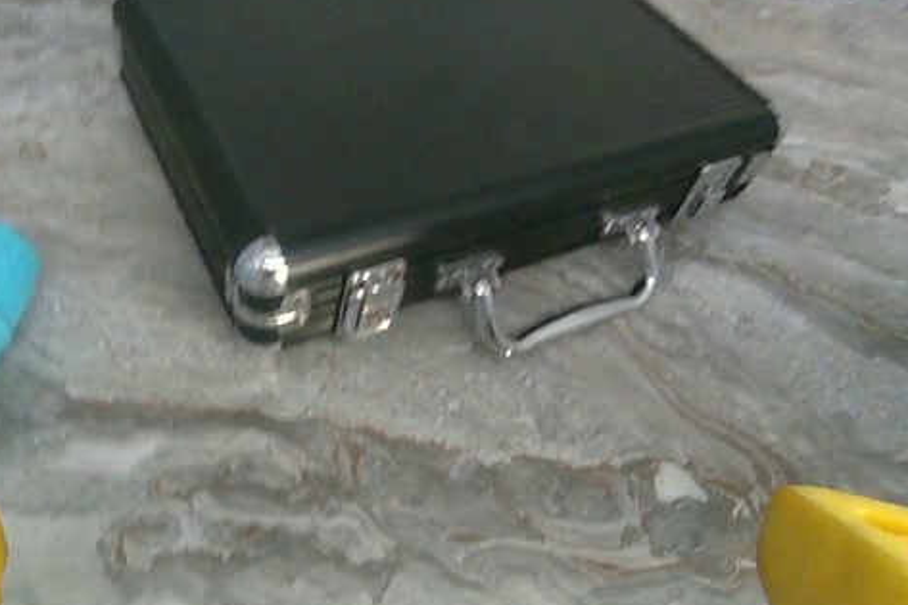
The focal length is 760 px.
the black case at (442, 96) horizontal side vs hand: right
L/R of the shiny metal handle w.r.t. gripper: right
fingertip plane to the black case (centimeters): 28.0
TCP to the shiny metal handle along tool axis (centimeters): 24.4
